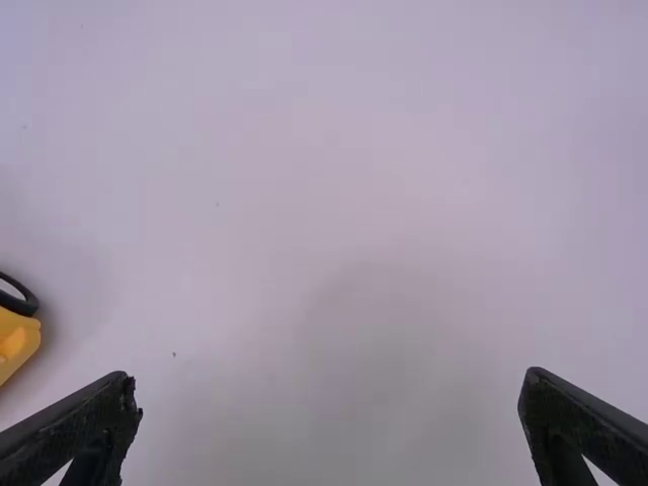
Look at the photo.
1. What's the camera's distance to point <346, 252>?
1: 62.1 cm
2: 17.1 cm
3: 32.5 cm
2
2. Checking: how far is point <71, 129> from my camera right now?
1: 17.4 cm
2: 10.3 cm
1
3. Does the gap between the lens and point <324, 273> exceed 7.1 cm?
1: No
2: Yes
2
